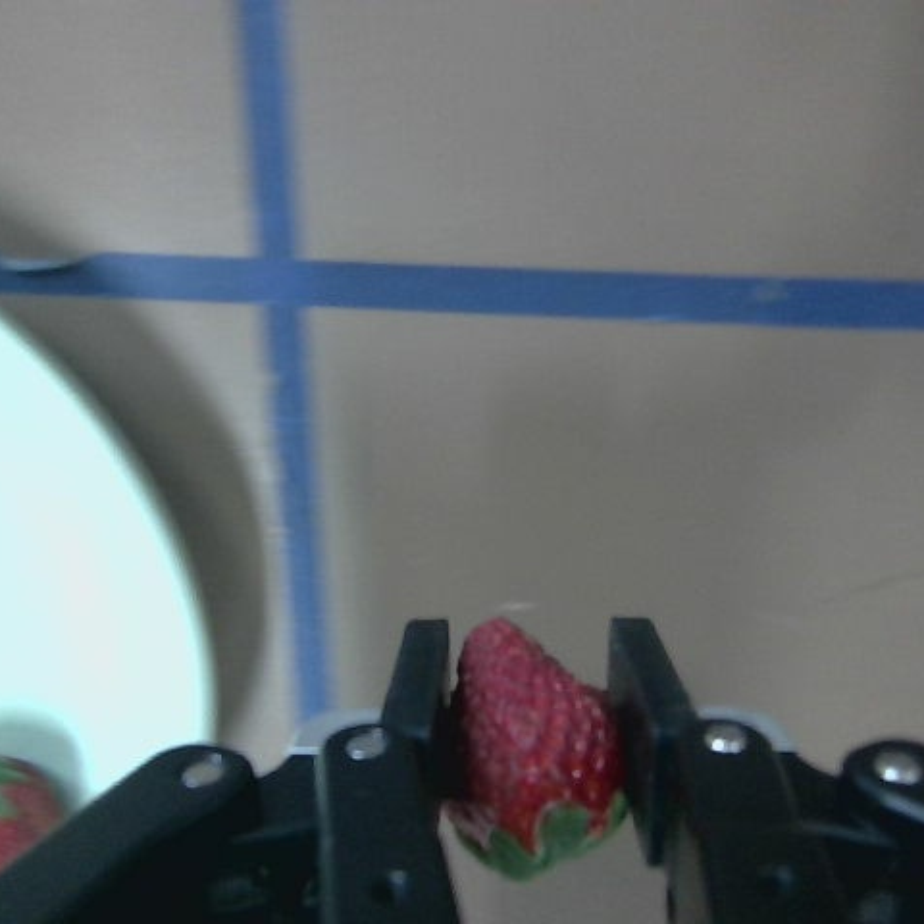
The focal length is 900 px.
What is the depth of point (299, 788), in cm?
11.1
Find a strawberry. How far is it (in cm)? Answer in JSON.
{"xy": [539, 799], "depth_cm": 12.0}
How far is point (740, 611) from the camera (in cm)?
20.3
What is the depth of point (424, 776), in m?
0.11
